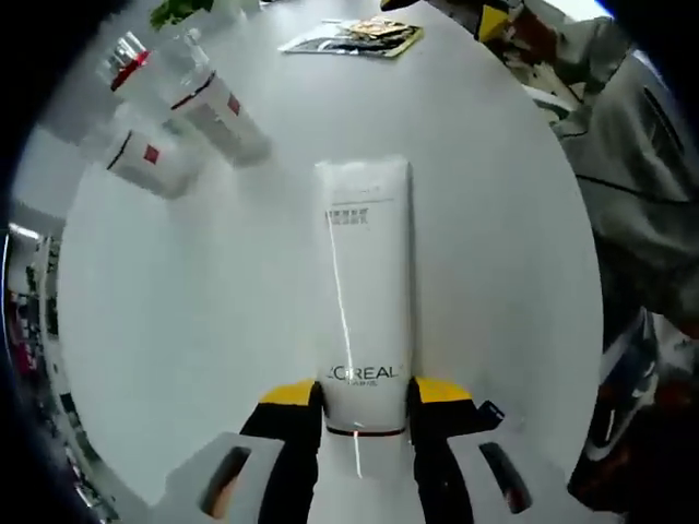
From this vantage point, how far off is the spot at pixel (334, 104), in inches? About 5.9 in from the camera.
Where along the depth axis is the white table located at (197, 328), counting from the camera, in inches? I'd say 5.4 in.
What's the distance between the white table located at (197, 328) and the spot at pixel (334, 104), in inches? Straight line: 8.1 in.
how far away is the spot at pixel (529, 302) from the camera in this shot
[inches] Close to 4.6 in.
Not the pixel distance, the real one: how far is the spot at pixel (392, 271) from the spot at pixel (529, 302), in inches? 3.6 in or so.
How far is the spot at pixel (487, 409) from where the picture was taken, in inches? 4.4 in or so.
